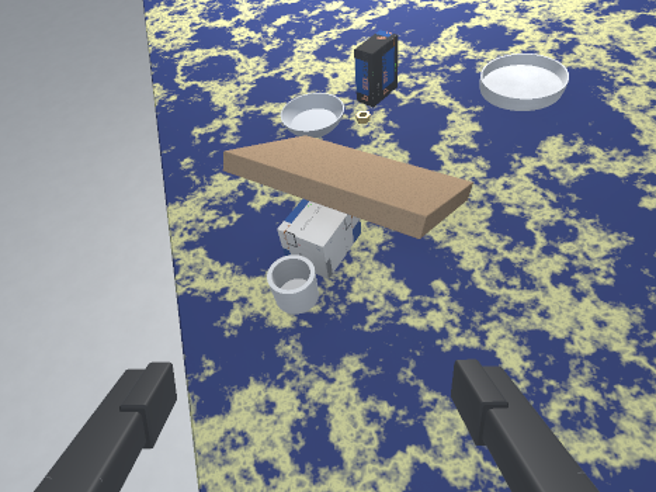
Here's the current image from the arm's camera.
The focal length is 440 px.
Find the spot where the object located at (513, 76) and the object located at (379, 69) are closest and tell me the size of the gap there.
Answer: 0.086 m
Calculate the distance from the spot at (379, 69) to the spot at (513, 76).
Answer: 0.146 m
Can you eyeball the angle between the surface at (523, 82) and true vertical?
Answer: 90 deg
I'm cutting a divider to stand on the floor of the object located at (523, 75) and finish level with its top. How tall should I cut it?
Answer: 0.011 m
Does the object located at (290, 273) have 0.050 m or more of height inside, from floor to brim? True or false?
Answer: False
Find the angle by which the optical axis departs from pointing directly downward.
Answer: 41 deg
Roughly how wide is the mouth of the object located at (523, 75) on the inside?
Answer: 0.081 m
